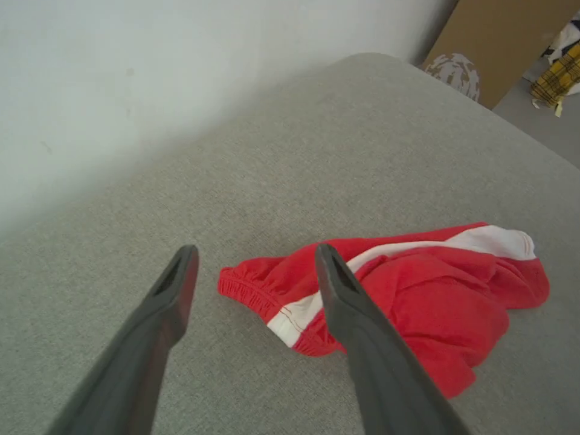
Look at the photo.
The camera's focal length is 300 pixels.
the spot at (20, 133) depth from viewpoint ... 0.286 m
depth reading for the spot at (321, 145) ... 0.370 m
estimated depth of the spot at (499, 378) ... 0.266 m
the spot at (415, 29)–the spot at (303, 295) distance ... 0.932 m
